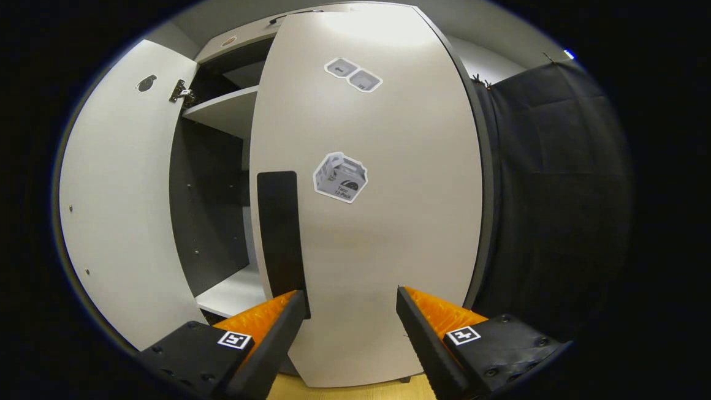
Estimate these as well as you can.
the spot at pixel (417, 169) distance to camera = 18.0 centimetres
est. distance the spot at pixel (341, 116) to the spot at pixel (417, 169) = 9.3 centimetres
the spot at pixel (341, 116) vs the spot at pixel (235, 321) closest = The spot at pixel (235, 321)
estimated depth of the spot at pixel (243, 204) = 53.4 centimetres
